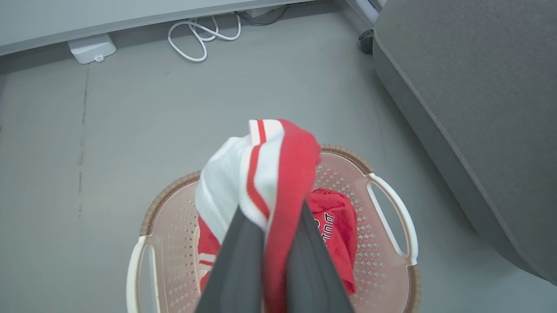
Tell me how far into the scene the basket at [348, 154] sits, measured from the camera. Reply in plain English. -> 0.284 meters, roughly.
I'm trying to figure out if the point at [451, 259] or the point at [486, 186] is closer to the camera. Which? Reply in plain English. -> It's the point at [486, 186].
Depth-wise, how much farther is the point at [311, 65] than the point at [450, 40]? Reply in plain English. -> I'd say 0.250 meters.
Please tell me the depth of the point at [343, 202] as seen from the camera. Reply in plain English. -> Roughly 0.288 meters.
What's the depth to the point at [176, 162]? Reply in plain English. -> Around 0.417 meters.
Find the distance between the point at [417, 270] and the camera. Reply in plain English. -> About 0.229 meters from the camera.
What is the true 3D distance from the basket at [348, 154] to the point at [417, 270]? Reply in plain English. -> roughly 0.151 meters
